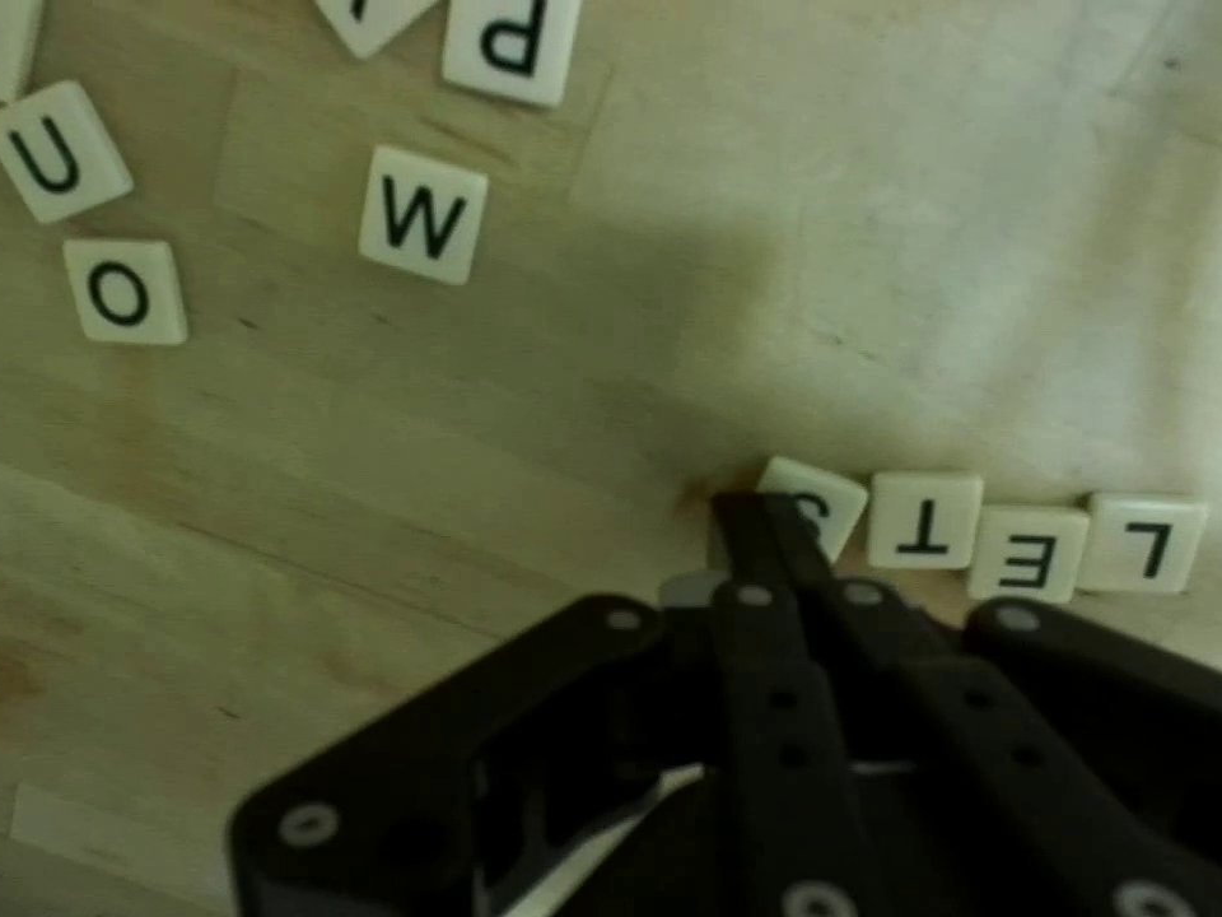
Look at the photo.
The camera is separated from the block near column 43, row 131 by 6 inches.
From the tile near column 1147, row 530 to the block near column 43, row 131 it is 8 inches.
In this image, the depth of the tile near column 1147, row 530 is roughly 7 inches.
